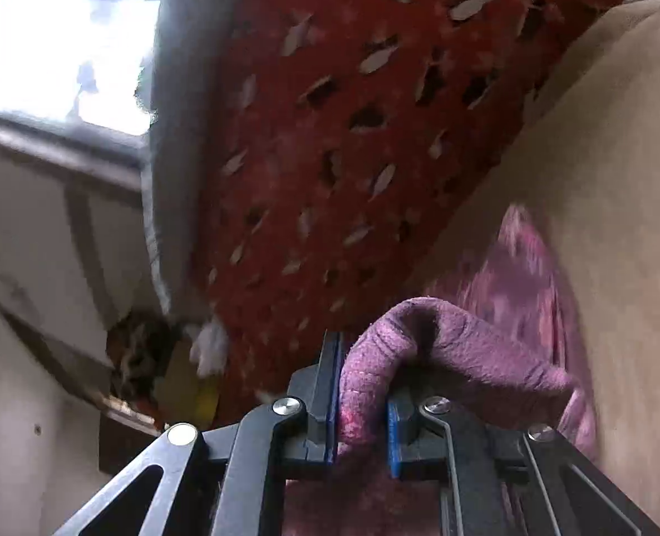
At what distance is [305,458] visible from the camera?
6.8cm

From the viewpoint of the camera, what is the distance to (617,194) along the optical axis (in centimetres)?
12.5

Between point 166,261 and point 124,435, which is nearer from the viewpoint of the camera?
point 166,261

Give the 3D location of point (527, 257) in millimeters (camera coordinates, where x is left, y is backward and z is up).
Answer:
(-111, -170, 5)

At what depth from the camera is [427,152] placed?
1.035ft

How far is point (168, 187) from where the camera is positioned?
15.18 inches

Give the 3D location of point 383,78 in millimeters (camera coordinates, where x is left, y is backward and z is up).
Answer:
(-45, -269, 169)

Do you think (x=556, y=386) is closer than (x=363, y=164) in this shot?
Yes

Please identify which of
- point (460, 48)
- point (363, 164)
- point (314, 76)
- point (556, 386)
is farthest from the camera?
point (363, 164)

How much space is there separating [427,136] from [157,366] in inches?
45.26

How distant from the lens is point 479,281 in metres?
0.210

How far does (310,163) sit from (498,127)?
0.196 meters

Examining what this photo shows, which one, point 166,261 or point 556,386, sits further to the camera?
point 166,261

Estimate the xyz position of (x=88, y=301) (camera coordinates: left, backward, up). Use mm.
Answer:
(1056, -1217, -161)

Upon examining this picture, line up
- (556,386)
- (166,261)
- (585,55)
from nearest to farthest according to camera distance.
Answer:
1. (556,386)
2. (585,55)
3. (166,261)

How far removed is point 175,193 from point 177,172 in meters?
0.034

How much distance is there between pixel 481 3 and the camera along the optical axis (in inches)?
7.82

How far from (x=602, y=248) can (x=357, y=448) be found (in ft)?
0.496

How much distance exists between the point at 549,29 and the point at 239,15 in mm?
282

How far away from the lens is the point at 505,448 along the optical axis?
0.063 meters

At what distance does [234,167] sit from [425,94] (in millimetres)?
222

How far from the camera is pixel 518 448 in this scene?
0.203 feet

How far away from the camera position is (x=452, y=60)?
243mm
